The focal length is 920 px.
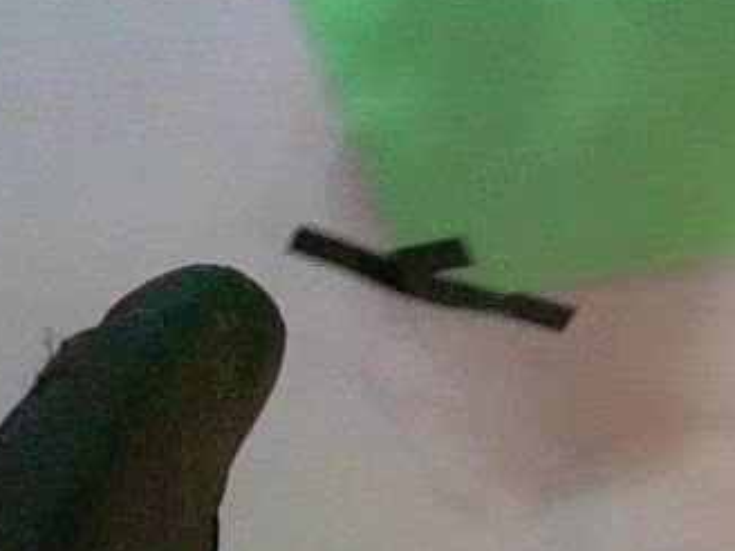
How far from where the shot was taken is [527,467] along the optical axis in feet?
1.391

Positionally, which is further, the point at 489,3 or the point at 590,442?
the point at 590,442

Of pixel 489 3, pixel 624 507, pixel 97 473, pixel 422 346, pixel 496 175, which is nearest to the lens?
pixel 97 473

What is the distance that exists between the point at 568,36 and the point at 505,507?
25.1 centimetres

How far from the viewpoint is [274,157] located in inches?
12.53

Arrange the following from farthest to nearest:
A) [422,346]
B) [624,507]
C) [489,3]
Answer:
[624,507] → [422,346] → [489,3]

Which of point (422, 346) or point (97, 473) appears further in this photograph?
point (422, 346)

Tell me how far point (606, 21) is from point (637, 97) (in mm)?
30

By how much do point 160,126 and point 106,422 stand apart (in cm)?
25.4

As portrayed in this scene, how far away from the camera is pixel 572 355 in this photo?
0.373 m

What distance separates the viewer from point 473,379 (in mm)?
386

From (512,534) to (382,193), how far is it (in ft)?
0.726

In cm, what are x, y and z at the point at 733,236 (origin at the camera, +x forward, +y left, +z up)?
(32.8, -13.6, 1.4)

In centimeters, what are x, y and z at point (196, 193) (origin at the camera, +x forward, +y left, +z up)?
(33.0, 5.9, 2.9)

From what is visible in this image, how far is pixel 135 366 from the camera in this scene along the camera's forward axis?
78 mm

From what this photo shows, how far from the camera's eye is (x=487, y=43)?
11.20 inches

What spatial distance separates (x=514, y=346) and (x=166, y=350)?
0.301m

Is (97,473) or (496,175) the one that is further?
(496,175)

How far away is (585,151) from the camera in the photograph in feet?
1.011

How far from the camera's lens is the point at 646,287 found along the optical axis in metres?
0.347

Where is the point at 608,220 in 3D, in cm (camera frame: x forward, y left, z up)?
(32.6, -8.8, 2.0)

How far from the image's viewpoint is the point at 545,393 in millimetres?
389
